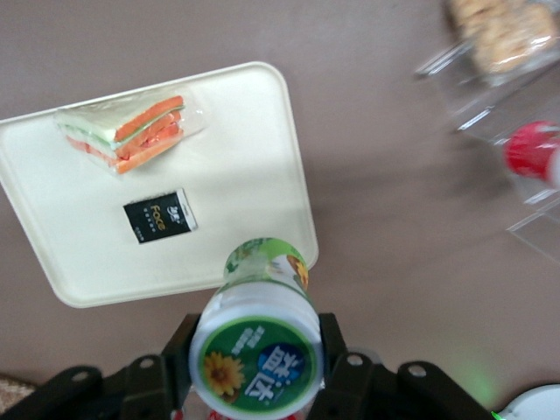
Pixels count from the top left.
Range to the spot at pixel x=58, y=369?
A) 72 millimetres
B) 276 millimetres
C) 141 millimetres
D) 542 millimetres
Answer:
D
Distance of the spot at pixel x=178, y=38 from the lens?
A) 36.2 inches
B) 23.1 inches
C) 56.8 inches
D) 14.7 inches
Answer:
D
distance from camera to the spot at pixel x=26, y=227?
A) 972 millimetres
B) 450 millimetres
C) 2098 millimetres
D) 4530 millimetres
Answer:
B
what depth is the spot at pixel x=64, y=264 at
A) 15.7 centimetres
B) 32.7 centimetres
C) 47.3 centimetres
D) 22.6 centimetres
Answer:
C
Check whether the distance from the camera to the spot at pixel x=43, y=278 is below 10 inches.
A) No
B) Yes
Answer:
A
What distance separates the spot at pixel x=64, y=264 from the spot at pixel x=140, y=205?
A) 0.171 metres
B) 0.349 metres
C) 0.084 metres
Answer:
A
